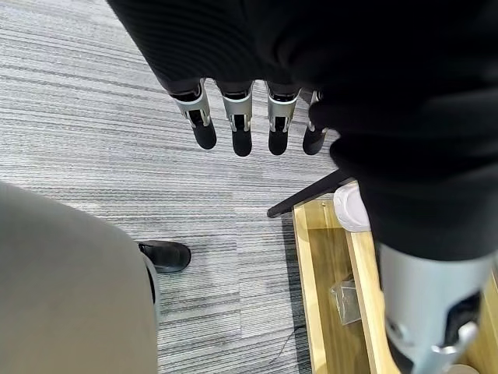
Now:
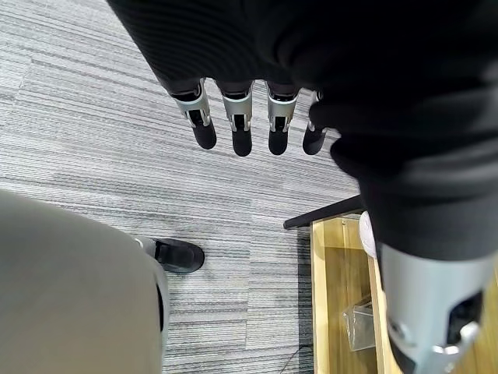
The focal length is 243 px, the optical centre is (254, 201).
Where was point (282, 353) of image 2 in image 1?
[278, 337]
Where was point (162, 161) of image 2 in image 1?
[136, 164]
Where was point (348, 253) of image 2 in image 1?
[331, 233]
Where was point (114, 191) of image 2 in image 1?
[90, 199]
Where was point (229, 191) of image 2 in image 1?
[209, 186]
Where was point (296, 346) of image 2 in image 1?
[291, 328]
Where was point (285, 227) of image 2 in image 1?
[268, 215]
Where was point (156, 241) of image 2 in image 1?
[139, 243]
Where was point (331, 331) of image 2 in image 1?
[322, 309]
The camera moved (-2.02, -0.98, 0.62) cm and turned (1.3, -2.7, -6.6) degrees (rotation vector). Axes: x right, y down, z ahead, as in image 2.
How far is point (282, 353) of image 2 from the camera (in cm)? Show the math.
Match in image 1: (278, 337)
Lens distortion: small
Without the rotation = (278, 337) rotated by (-1.3, 2.7, 6.6) degrees = (274, 347)
Disparity in x = 274 - 282 = -8 px, too small to triangulate
Depth ~ 60.9 cm
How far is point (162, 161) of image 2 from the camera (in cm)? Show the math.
Match in image 1: (136, 164)
Lens distortion: small
Without the rotation = (136, 164) rotated by (-1.3, 2.7, 6.6) degrees = (155, 158)
Disparity in x = 155 - 162 = -7 px, too small to triangulate
Depth ~ 60.7 cm
